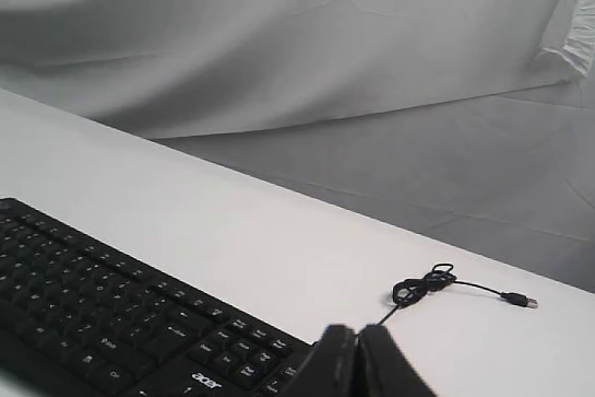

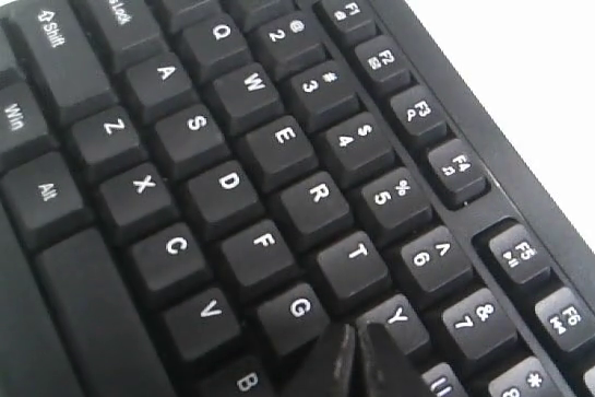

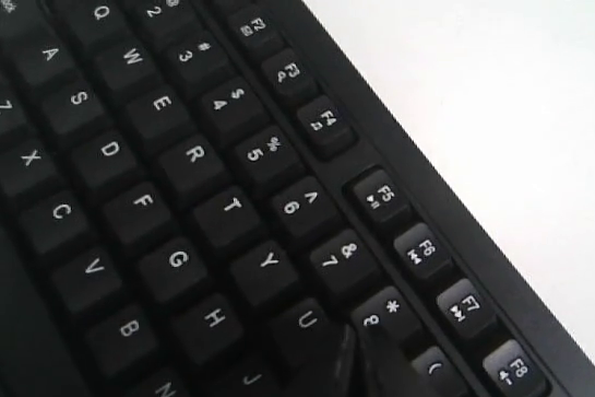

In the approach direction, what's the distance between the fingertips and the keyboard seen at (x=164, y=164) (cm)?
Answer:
4.9cm
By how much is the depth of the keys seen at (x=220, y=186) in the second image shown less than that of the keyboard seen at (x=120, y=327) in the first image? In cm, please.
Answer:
23.9cm
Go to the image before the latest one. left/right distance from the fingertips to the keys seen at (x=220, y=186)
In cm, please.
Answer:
3.4cm left
